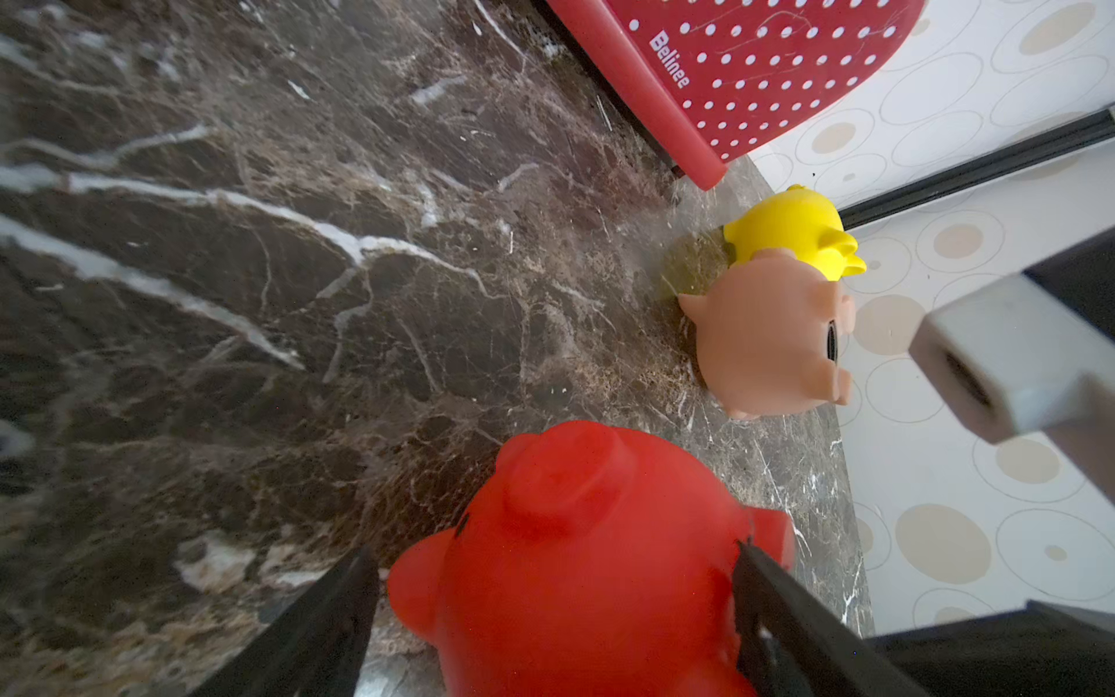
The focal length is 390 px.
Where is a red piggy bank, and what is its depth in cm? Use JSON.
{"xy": [571, 593], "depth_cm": 8.6}
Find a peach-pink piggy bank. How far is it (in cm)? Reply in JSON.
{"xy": [772, 315], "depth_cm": 26.9}
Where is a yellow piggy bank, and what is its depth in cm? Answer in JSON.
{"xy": [795, 219], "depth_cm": 39.0}
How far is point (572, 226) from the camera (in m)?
0.250
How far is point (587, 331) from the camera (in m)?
0.240
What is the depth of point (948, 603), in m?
0.585
